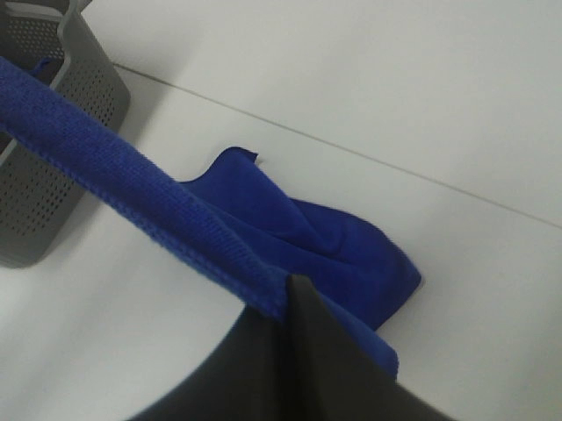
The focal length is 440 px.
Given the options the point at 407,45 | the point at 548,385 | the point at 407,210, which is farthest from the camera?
the point at 407,45

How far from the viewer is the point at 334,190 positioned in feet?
1.975

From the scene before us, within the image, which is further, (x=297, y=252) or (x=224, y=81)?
(x=224, y=81)

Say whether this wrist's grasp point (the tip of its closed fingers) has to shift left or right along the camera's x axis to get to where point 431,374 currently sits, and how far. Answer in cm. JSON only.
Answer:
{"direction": "right", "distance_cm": 16.5}

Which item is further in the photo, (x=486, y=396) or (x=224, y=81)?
(x=224, y=81)

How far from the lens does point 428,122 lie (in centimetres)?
62.7

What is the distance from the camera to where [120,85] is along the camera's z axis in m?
0.696

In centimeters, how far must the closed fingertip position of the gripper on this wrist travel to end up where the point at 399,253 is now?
45.0

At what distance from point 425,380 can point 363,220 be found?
0.197 meters

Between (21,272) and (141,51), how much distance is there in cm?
40.4

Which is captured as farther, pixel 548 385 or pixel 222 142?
pixel 222 142

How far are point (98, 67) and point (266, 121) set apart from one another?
25.4 centimetres

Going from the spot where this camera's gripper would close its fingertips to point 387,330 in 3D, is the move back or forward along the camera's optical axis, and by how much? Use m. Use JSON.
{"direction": "forward", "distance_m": 0.392}

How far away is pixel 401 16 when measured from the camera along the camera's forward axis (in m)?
0.718

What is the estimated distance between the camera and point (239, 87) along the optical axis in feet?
2.302

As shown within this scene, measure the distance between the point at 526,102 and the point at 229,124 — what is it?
42.6 cm

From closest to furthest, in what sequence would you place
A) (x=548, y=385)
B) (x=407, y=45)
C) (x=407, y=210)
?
1. (x=548, y=385)
2. (x=407, y=210)
3. (x=407, y=45)

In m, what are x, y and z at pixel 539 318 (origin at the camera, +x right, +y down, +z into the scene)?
(0.290, 0.139, 0.498)

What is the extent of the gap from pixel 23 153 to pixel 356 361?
563 millimetres

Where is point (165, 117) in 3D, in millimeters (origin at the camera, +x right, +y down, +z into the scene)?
(-182, -122, 694)

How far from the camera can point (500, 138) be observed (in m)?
0.601

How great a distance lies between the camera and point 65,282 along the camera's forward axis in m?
0.590

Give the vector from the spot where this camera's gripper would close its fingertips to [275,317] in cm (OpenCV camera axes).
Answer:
(-0.1, -0.5, -2.4)

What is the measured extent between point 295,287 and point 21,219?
1.838 feet

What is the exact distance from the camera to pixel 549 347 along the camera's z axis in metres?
0.483

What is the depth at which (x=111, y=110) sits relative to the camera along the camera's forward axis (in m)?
0.684

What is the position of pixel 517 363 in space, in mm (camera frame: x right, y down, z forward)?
(256, 182, 480)
